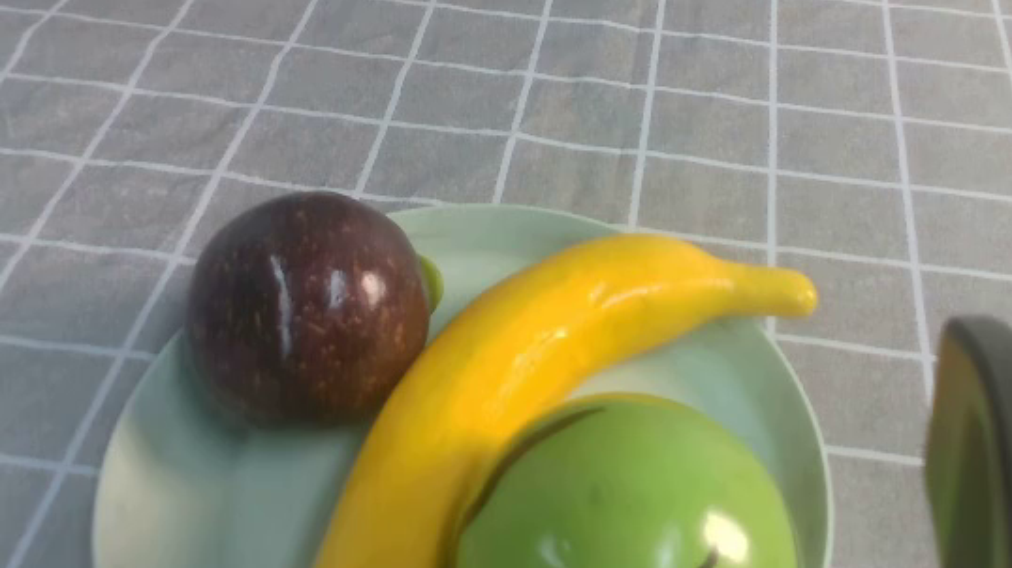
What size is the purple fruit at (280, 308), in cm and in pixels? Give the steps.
True size ≈ 6.6 cm
Edge pixels: (186, 312), (428, 303)
Size in pixels = sqrt((428 - 186)^2 + (312 - 303)^2) = 242 px
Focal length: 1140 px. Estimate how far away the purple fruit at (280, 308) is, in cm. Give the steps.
Distance from the camera = focal length * true size / size in pixels = 1140 * 6.6 / 242 = 31.1 cm
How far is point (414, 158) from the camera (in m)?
0.430
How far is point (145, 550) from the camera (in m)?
0.297
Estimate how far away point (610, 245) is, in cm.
35.3
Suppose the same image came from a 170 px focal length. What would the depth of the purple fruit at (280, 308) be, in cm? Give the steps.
Distance from the camera = focal length * true size / size in pixels = 170 * 6.6 / 242 = 4.6 cm
